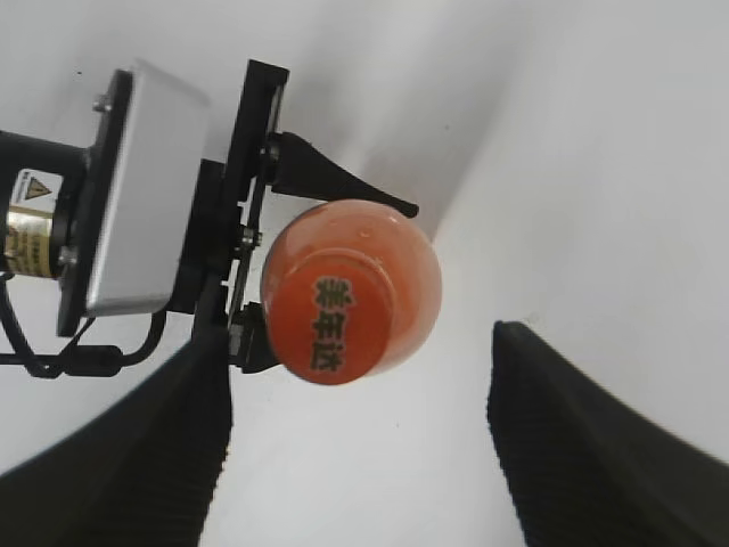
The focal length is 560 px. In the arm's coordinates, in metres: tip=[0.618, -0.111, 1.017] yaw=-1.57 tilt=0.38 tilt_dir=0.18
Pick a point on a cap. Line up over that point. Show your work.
Cap: at (333, 323)
Spot straight below the gripper: (365, 351)
Error right in the image ≈ -0.008 m
Error up in the image ≈ 0.007 m
Image right, in the arm's axes = (cos(yaw), sin(yaw)) = (cos(-1.57), sin(-1.57)) = (0.001, -1.000)
Image up, in the arm's axes = (-sin(yaw), cos(yaw)) = (1.000, 0.001)
Move = error right × image right + error up × image up = -0.008 × (0.001, -1.000) + 0.007 × (1.000, 0.001) = (0.007, 0.008) m
New position = tip + move = (0.618, -0.111) + (0.007, 0.008) = (0.625, -0.103) m
Length of the move = √(0.007² + 0.008²) = 0.011 m
Lined up to begin with (within 0.02 m)? 0.011 < 0.02, so yes
